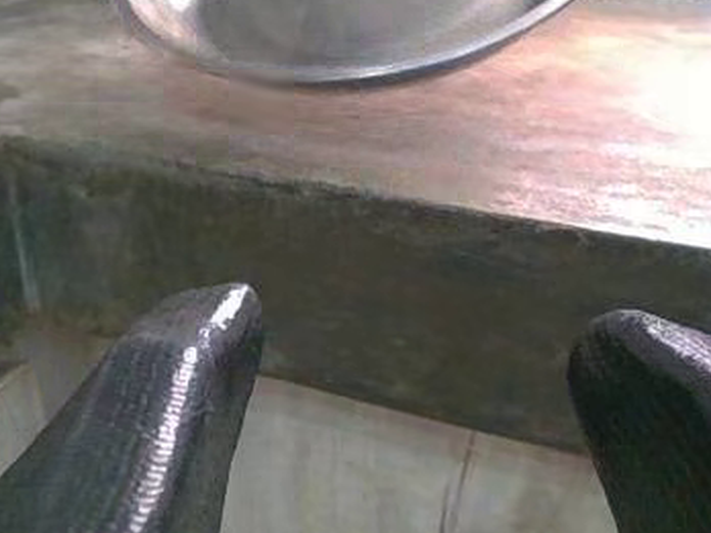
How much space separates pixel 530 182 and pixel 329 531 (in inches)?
6.93

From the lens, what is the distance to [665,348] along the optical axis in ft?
0.28

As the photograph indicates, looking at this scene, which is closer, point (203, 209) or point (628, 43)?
point (203, 209)

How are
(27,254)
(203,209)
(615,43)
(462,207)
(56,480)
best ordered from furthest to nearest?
(615,43) → (27,254) → (203,209) → (462,207) → (56,480)

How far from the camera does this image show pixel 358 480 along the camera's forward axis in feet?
1.06

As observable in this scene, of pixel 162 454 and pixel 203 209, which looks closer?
pixel 162 454

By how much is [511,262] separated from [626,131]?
0.326 feet

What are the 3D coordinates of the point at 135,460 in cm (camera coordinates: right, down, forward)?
(-1.7, 1.5, 6.4)

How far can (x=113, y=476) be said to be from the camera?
0.204 ft

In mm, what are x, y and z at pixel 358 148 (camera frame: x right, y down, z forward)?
(1, -40, 277)

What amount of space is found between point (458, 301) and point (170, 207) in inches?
3.85

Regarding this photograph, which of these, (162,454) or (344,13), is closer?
(162,454)

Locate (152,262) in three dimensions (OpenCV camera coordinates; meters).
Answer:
(-0.069, -0.002, 0.281)

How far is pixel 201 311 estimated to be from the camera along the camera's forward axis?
8.8 cm

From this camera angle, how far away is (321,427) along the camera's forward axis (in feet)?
1.03

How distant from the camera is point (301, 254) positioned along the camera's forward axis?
0.26 metres

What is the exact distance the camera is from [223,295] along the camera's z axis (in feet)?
0.30

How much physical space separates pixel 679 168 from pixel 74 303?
0.22 metres

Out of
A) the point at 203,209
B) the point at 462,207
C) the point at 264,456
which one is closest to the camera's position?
the point at 462,207

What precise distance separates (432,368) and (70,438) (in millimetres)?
200

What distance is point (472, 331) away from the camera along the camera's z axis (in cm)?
24.9

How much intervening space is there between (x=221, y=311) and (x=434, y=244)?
0.16m

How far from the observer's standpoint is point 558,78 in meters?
0.36
